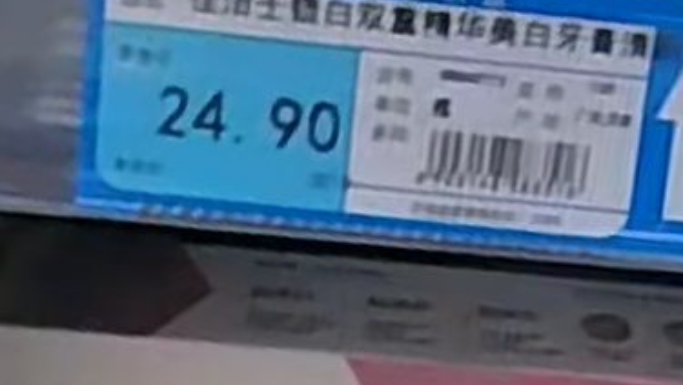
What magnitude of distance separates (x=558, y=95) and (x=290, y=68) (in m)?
0.040

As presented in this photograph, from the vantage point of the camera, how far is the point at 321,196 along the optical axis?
21.2 cm

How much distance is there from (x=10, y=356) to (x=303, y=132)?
0.134m

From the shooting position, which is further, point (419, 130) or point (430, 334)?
point (430, 334)

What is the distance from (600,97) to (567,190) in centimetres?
1.5

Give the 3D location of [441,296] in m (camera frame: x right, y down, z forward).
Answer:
(0.024, 0.025, 0.334)

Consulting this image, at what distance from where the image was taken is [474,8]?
0.675 feet

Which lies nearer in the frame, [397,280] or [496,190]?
[496,190]

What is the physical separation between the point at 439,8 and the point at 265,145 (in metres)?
0.033

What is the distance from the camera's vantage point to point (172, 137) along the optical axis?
212mm

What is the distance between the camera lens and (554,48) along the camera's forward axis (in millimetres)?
207

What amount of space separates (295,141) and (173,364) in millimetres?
120

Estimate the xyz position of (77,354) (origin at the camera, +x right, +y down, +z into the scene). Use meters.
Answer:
(-0.059, 0.036, 0.317)

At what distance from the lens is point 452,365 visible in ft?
1.035

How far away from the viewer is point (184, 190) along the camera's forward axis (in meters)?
0.213

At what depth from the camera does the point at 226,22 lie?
0.685 ft

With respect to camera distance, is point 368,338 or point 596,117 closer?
point 596,117

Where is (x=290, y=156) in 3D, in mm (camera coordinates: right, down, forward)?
(-8, -5, 211)

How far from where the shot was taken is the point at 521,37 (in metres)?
0.207

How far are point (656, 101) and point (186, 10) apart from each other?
0.232 feet

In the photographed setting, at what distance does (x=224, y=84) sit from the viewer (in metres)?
0.210
